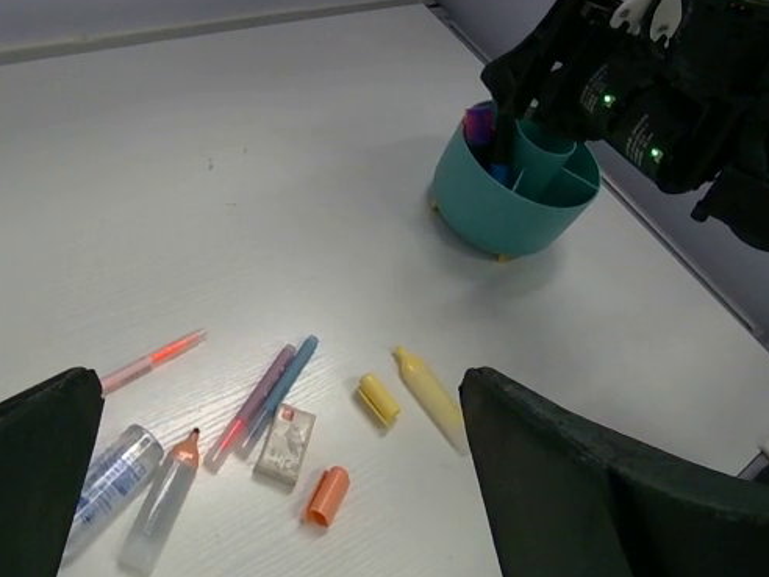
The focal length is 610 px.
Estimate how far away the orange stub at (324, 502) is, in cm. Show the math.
Physical size ≈ 4.2 cm
Opposite edges: (315, 522), (342, 468)
Apparent size = √((342 - 315)² + (522 - 468)²) = 60 px
Depth = focal length × physical size / apparent size = 610 × 4.2 / 60 = 42.7 cm
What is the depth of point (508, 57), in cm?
49.1
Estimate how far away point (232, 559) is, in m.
0.405
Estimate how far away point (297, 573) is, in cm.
41.1
